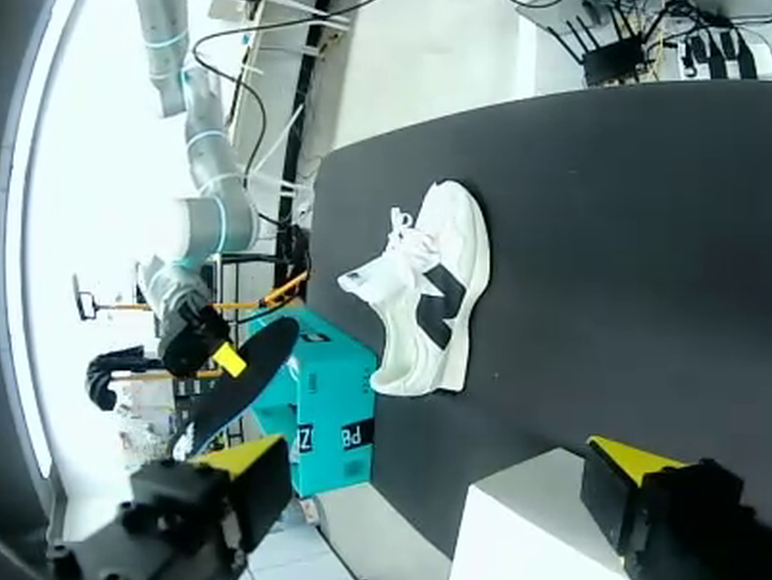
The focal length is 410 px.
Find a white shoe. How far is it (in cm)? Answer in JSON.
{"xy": [425, 287], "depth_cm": 49.4}
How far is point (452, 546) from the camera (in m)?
0.576
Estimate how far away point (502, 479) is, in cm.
34.9
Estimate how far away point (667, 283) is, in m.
0.331
